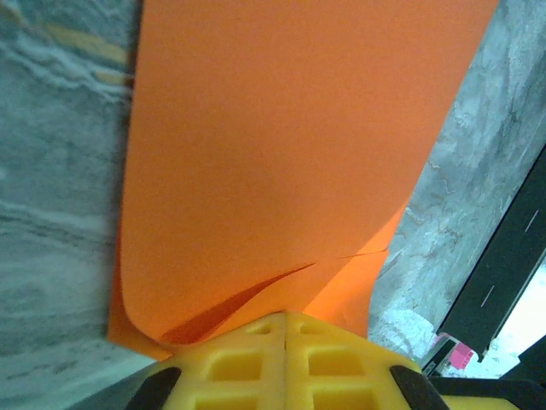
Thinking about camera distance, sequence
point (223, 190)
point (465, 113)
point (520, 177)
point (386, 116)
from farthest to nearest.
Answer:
point (520, 177) → point (465, 113) → point (386, 116) → point (223, 190)

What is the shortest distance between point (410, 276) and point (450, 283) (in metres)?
0.122

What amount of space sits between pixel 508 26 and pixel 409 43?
7.2cm

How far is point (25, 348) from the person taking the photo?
0.150ft

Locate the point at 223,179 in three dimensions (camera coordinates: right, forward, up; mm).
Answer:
(-9, 58, 4)

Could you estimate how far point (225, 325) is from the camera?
0.247 ft

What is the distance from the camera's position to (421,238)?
15.7cm

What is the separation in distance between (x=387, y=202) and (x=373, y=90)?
4.3cm

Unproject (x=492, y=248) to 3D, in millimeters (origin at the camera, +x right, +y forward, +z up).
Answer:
(207, 318, -41)

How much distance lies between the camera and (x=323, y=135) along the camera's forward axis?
7.2cm

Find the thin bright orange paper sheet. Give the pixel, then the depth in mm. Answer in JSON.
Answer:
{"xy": [273, 154], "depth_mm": 64}

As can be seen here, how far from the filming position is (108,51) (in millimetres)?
38

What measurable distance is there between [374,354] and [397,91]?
0.205 ft

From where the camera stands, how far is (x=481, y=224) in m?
0.255

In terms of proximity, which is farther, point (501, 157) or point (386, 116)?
point (501, 157)

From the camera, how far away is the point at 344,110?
73 mm

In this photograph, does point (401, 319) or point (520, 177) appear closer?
point (401, 319)

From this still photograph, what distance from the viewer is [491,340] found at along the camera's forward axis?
1.004 feet
